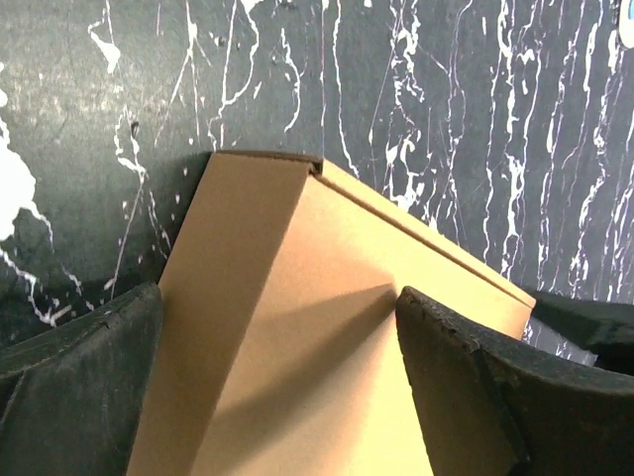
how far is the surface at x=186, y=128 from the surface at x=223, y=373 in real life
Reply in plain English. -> The surface at x=223, y=373 and the surface at x=186, y=128 are 0.089 meters apart.
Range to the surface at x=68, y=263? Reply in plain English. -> The depth of the surface at x=68, y=263 is 0.135 meters.
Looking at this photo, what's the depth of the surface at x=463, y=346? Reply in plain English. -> From the lens, the surface at x=463, y=346 is about 0.098 meters away.
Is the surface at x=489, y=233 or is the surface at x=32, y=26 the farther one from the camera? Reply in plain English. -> Depth comparison of the surface at x=489, y=233 and the surface at x=32, y=26: the farther is the surface at x=489, y=233.
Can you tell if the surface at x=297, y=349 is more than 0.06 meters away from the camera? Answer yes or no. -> Yes.
